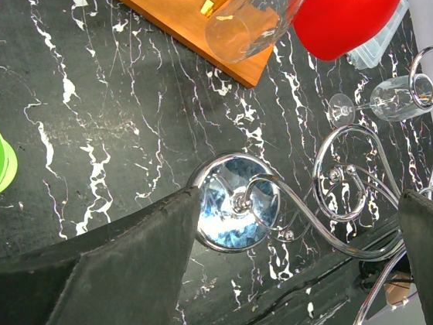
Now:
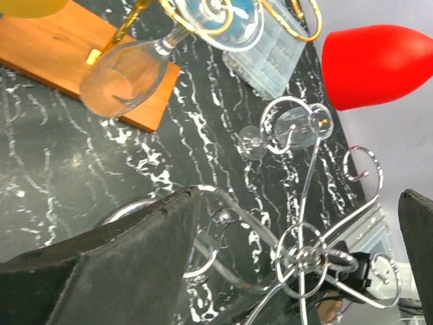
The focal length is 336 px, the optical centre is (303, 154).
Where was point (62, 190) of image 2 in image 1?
[169, 133]
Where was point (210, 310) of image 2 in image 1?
[286, 270]
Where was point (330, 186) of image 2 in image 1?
[411, 167]
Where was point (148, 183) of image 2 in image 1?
[242, 137]
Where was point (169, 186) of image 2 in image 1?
[261, 144]
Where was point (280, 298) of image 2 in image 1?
[350, 271]
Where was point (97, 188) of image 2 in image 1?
[199, 136]
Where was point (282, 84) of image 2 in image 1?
[378, 54]
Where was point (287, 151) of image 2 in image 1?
[372, 124]
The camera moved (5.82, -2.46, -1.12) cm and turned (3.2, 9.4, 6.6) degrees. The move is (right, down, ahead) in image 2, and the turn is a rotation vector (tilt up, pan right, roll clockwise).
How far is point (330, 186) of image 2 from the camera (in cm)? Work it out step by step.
In image 1: (411, 167)
Lens distortion: small
With the camera's turn undone = (411, 167) rotated by (-3.2, -9.4, -6.6) degrees = (355, 176)
Parallax in x = 355 - 330 = 25 px
Pixels from centre = 355 - 303 = 52 px
Depth = (focal length * move right - pixels from centre * move ahead) / parallax = (336 * 5.82 - 52 * (-1.12)) / 25 = (1955.52 - (-58.24)) / 25 = 2013.76 / 25 = 80.6 cm
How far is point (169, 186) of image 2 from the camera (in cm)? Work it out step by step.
In image 1: (261, 144)
Lens distortion: small
With the camera's turn undone = (261, 144) rotated by (-3.2, -9.4, -6.6) degrees = (204, 171)
Parallax in x = 204 - 169 = 35 px
Pixels from centre = 204 - 303 = -99 px
Depth = (focal length * move right - pixels from centre * move ahead) / parallax = (336 * 5.82 - (-99) * (-1.12)) / 35 = (1955.52 - 110.88) / 35 = 1844.64 / 35 = 52.7 cm
